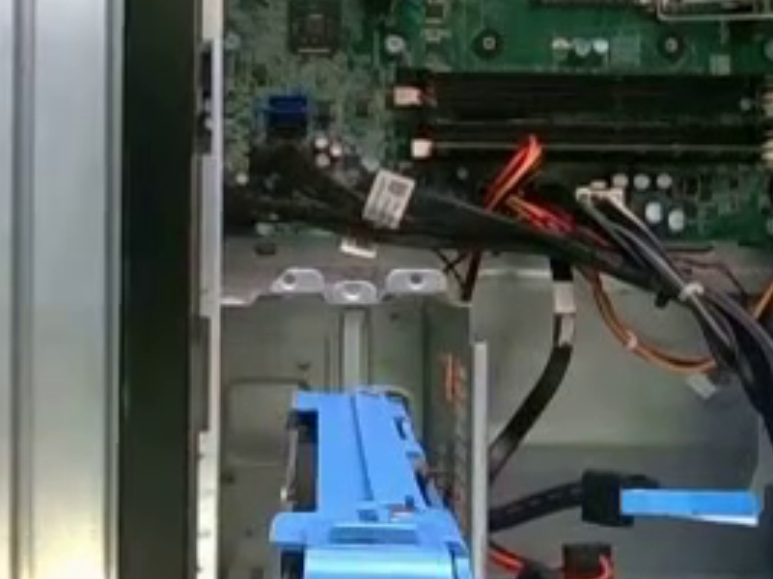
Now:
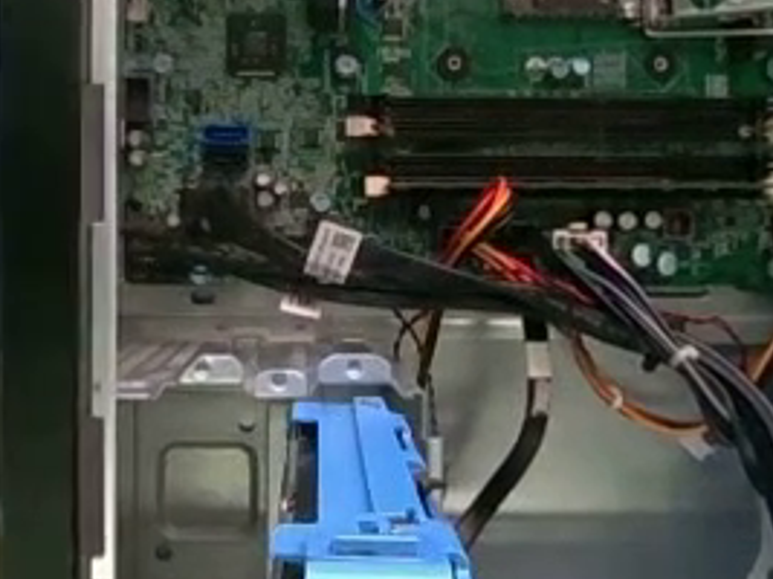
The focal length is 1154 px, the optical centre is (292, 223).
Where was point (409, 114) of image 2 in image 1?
[449, 86]
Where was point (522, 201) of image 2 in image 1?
[549, 161]
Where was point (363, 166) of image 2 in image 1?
[409, 131]
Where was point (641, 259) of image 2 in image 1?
[653, 215]
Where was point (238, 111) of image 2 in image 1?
[298, 84]
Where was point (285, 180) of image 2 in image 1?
[339, 145]
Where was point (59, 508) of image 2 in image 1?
[174, 389]
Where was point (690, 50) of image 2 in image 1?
[697, 33]
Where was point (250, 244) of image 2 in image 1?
[314, 193]
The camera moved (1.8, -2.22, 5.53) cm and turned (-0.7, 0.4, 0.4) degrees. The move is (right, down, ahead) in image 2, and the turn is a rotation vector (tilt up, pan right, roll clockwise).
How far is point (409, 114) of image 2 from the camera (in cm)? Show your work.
Match in image 1: (449, 86)
Lens distortion: small
Without the rotation = (449, 86) rotated by (0.7, -0.4, -0.4) degrees = (440, 71)
Disparity in y = 71 - 114 = -43 px
Pixels from centre = 71 - 223 = -152 px
Depth = (focal length * move down - pixels from centre * move ahead) / disparity = (1154 * (-2.22) - (-152) * 5.53) / (-43) = (-2561.88 - (-840.56)) / (-43) = -1721.32 / (-43) = 40.0 cm
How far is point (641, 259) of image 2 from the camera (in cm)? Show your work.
Match in image 1: (653, 215)
Lens distortion: small
Without the rotation = (653, 215) rotated by (0.7, -0.4, -0.4) degrees = (644, 198)
Disparity in y = 198 - 259 = -61 px
Pixels from centre = 198 - 223 = -25 px
Depth = (focal length * move down - pixels from centre * move ahead) / disparity = (1154 * (-2.22) - (-25) * 5.53) / (-61) = (-2561.88 - (-138.25)) / (-61) = -2423.63 / (-61) = 39.7 cm
